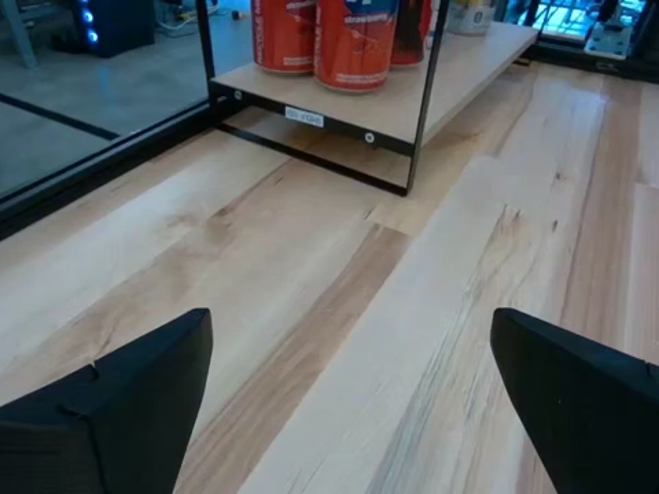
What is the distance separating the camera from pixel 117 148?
360 millimetres

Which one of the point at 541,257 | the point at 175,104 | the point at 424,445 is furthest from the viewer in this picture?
the point at 175,104

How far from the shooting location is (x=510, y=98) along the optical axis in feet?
1.808

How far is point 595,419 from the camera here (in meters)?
0.075

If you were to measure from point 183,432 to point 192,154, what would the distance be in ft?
1.146

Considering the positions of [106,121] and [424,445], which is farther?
[106,121]

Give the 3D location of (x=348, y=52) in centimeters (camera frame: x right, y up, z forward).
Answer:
(1.5, 15.7, 36.2)

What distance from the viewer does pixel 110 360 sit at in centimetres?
7.4

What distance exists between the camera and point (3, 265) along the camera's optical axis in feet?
0.904

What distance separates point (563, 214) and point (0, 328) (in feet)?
1.292

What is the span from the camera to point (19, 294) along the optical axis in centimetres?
25.7

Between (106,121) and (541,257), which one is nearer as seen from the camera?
(541,257)

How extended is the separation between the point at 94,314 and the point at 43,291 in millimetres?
42

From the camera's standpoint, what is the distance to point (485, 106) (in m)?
0.521

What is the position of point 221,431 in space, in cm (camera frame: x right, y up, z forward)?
(-4.9, -8.5, 20.0)

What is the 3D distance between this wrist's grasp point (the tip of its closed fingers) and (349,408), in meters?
0.119

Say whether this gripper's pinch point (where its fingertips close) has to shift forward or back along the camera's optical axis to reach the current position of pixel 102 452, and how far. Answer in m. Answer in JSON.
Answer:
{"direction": "back", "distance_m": 0.050}

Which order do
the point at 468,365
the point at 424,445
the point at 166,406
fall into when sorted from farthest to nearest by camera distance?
the point at 468,365 > the point at 424,445 > the point at 166,406

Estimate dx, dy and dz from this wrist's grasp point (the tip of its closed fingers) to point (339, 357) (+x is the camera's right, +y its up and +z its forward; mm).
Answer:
(0, -39, 129)

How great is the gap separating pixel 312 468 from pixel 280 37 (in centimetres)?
34.4

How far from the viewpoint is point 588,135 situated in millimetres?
475

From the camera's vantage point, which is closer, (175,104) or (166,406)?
(166,406)

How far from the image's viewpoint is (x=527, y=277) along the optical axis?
299mm

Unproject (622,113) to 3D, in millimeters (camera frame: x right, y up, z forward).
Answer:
(342, 157, 531)

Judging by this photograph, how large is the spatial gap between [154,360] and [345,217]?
272mm

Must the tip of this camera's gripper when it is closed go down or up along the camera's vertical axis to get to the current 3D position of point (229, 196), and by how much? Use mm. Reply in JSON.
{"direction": "up", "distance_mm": 60}

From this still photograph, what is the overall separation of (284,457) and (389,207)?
213 millimetres
